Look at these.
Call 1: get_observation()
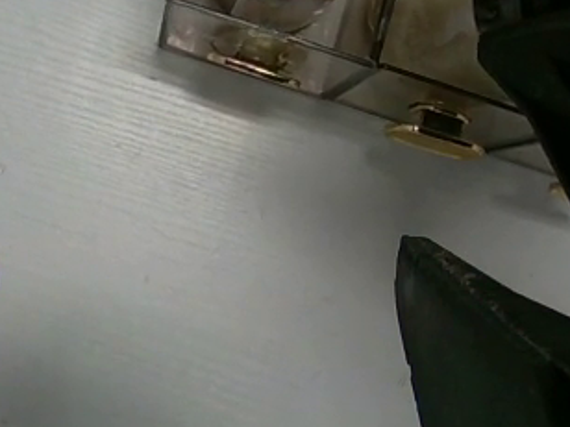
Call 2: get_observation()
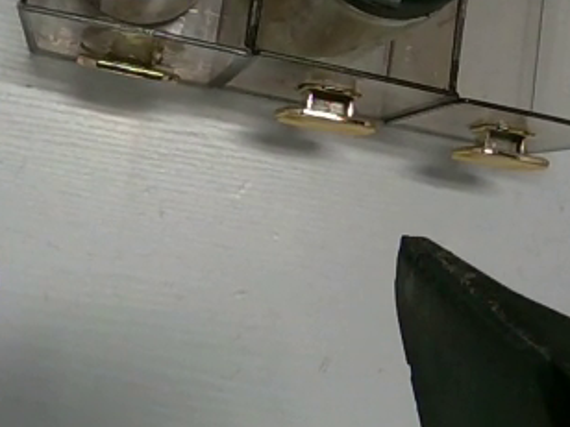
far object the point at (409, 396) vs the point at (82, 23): the point at (409, 396)
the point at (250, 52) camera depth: 245 mm
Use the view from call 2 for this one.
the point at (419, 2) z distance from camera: 222 mm
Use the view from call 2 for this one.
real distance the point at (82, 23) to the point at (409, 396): 216 mm
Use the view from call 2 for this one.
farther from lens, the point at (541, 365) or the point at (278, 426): the point at (278, 426)
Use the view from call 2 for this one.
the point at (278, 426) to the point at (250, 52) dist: 163 mm
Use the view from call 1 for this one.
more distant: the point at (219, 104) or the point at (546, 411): the point at (219, 104)
